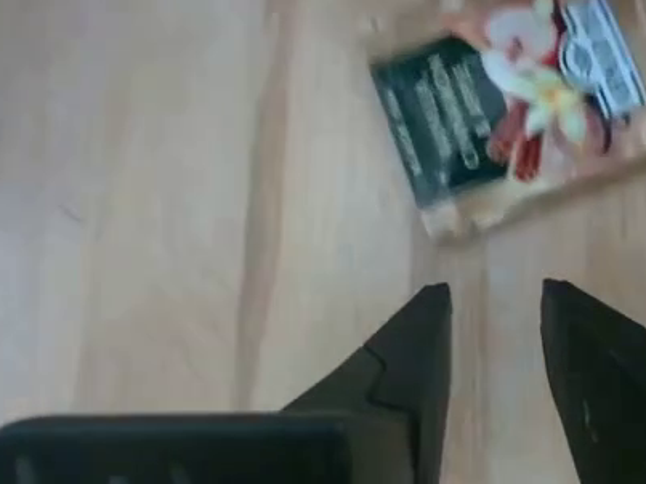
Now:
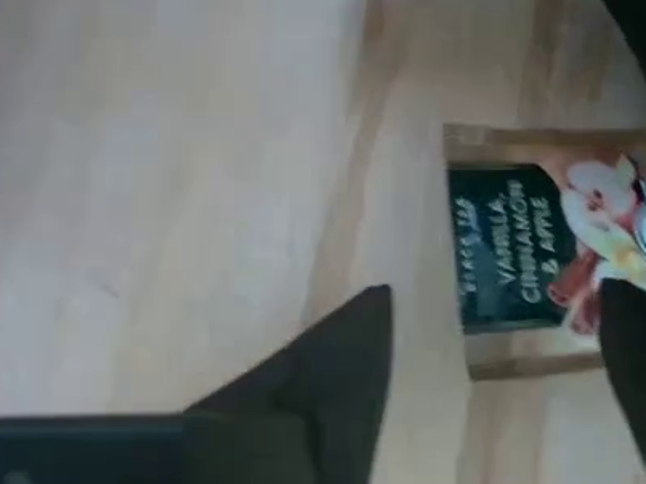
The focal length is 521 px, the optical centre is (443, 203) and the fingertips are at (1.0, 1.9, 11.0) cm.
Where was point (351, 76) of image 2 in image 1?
out of view
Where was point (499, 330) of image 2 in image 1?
[448, 197]
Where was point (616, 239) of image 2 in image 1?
[542, 82]
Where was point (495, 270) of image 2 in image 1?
[433, 145]
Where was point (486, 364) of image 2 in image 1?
[446, 232]
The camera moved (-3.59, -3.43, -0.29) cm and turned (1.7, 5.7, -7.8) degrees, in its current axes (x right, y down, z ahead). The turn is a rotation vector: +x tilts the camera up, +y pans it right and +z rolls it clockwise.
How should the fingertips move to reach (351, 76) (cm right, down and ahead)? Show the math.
Same point in image 1: out of view, so can't triangulate
Depth by eye ≈ 14.9 cm
Right of the camera = (x - centre x) × depth / focal length = (351 - 443) × 14.9 / 521 = -2.6 cm
Down from the camera = (y - centre y) × depth / focal length = (76 - 203) × 14.9 / 521 = -3.6 cm
From the fingertips = (right, down, depth) - fingertips = (-2.6, -3.6, 14.9) - (1.0, 1.9, 11.0) = (-3.6, -5.5, 3.9) cm
Between the fingers? no
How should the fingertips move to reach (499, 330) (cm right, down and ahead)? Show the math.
Same point in image 1: (448, 197)
Lens distortion: small
With the camera's turn undone = (448, 197) rotated by (-1.7, -5.7, 7.8) degrees = (396, 210)
Parallax in y = 210 - 330 = -120 px
Pixels from centre = 210 - 203 = 7 px
Depth = (focal length × move down - pixels from centre × move ahead) / parallax = (521 × (-3.43) - 7 × (-0.29)) / (-120) = (-1787.03 - (-2.03)) / (-120) = -1785 / (-120) = 14.9 cm
Right of the camera = (x - centre x) × depth / focal length = (499 - 443) × 14.9 / 521 = 1.6 cm
Down from the camera = (y - centre y) × depth / focal length = (330 - 203) × 14.9 / 521 = 3.6 cm
From the fingertips = (right, down, depth) - fingertips = (1.6, 3.6, 14.9) - (1.0, 1.9, 11.0) = (0.6, 1.7, 3.9) cm
Between the fingers? no
